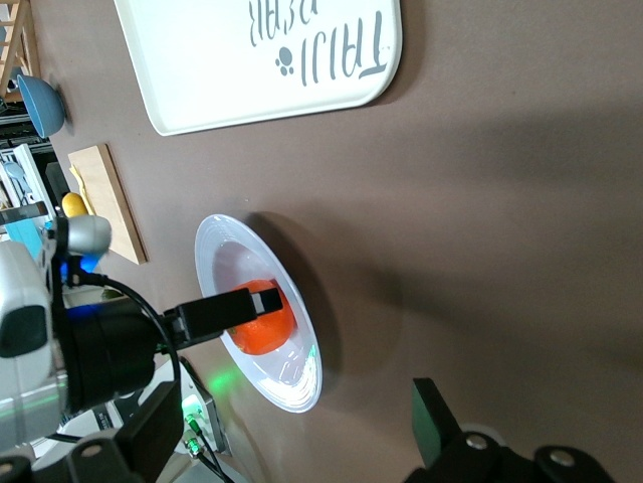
offset from gripper axis to the plate at (226,252) = 9.1 cm to the left / 2.0 cm up.
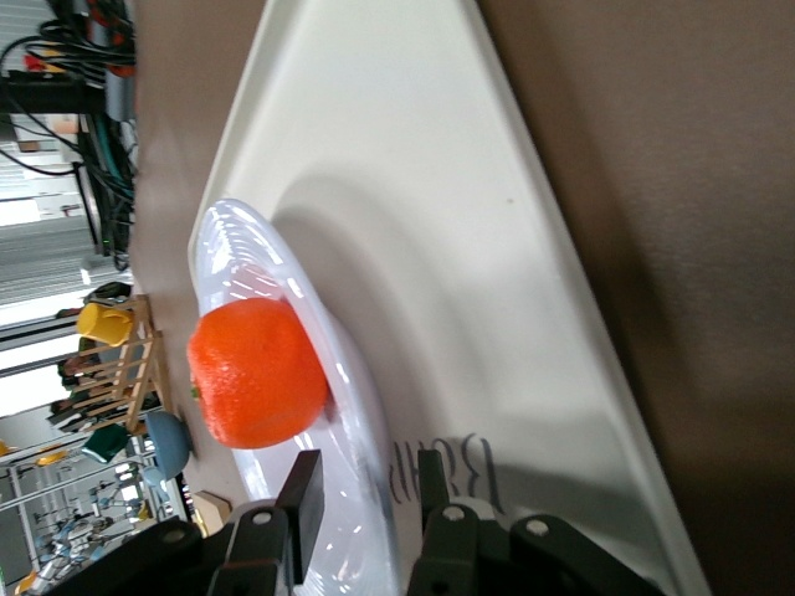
offset from gripper axis to the small red-orange mandarin at (256,373) = 5.1 cm to the left / 2.3 cm up.
